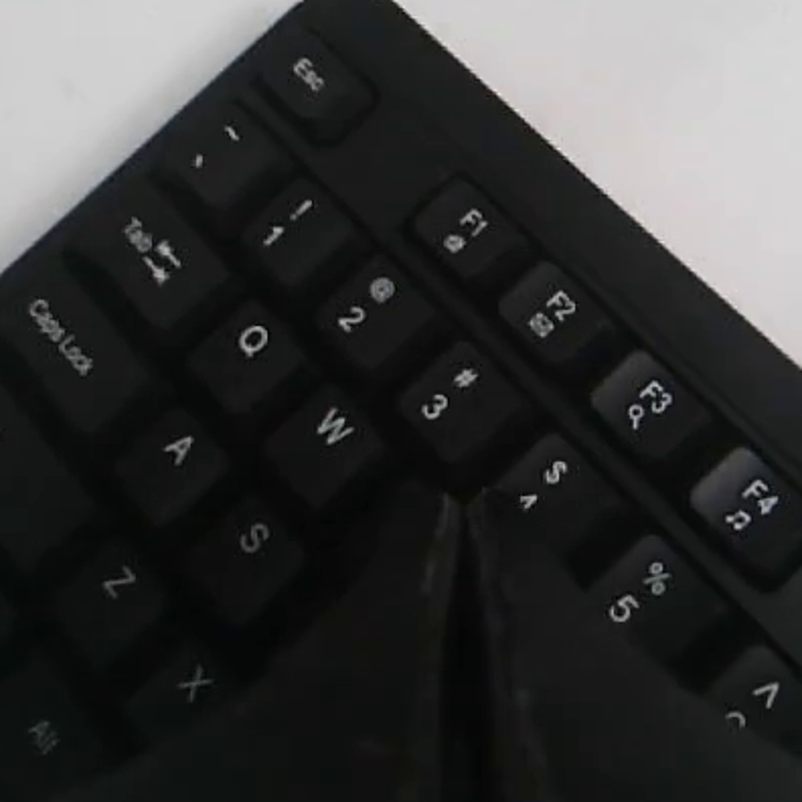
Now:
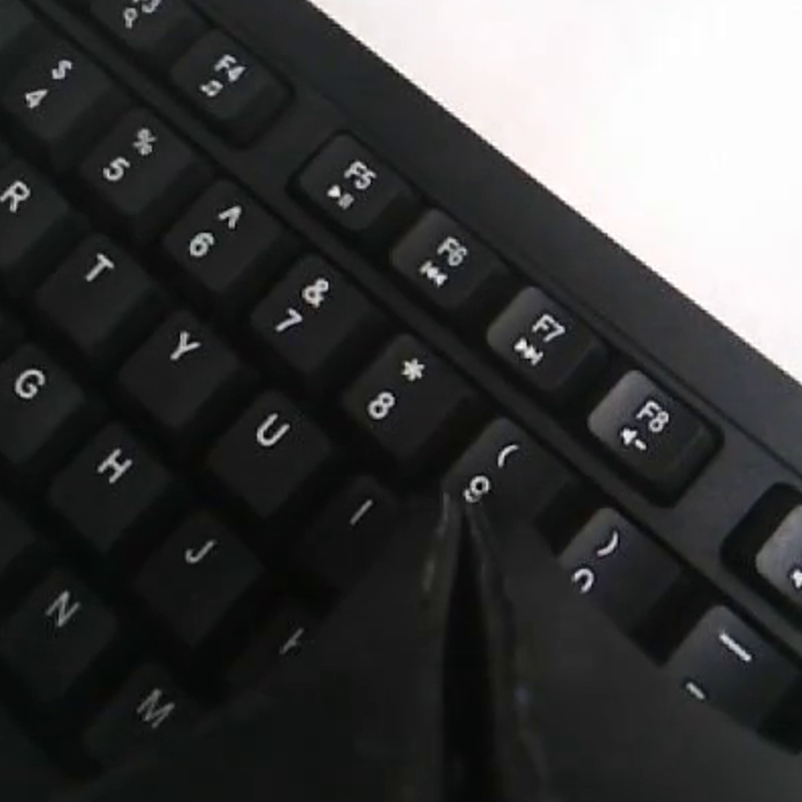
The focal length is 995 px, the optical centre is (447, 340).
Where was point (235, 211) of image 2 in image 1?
[772, 686]
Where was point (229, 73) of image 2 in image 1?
[758, 502]
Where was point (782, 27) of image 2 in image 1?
out of view
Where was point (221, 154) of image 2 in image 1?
[744, 600]
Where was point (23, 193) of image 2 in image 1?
hidden
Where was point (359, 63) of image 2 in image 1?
out of view
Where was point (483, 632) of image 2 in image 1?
on the gripper
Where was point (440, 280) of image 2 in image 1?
out of view
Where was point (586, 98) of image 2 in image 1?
out of view
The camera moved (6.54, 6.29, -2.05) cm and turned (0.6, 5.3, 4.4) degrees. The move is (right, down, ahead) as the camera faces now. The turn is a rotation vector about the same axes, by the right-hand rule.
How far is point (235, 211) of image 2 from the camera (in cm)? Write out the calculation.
Match in image 1: (772, 686)
Lens distortion: small
Corrected for the turn = (772, 686) rotated by (-0.6, -5.3, -4.4) degrees = (699, 666)
Shift in x = 699 - 235 = 464 px
Pixels from centre = 699 - 447 = 252 px
Depth = (focal length * move right - pixels from centre * move ahead) / shift = (995 * 6.54 - 252 * (-2.05)) / 464 = (6507.3 - (-516.6)) / 464 = 7023.9 / 464 = 15.1 cm
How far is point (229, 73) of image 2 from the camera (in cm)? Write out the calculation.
Match in image 1: (758, 502)
Lens distortion: small
Corrected for the turn = (758, 502) rotated by (-0.6, -5.3, -4.4) degrees = (672, 488)
Shift in x = 672 - 229 = 443 px
Pixels from centre = 672 - 447 = 225 px
Depth = (focal length * move right - pixels from centre * move ahead) / shift = (995 * 6.54 - 225 * (-2.05)) / 443 = (6507.3 - (-461.25)) / 443 = 6968.55 / 443 = 15.7 cm
